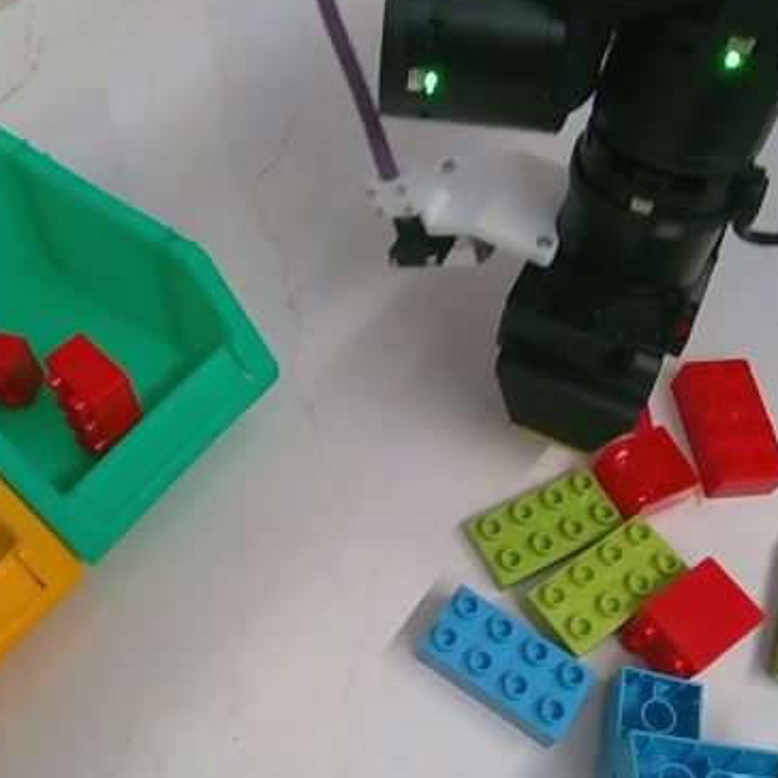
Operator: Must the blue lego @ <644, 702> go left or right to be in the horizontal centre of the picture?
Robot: left
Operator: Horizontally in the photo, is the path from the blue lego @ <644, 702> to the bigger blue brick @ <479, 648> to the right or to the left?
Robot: left
